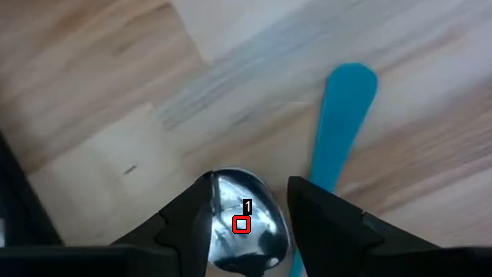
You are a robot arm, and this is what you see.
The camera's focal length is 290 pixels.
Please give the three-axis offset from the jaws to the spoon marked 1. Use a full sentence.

Along the gripper's own axes, the spoon marked 1 is offset from the fingertips by 0.1 in to the left, 0.6 in down and 0.1 in back.

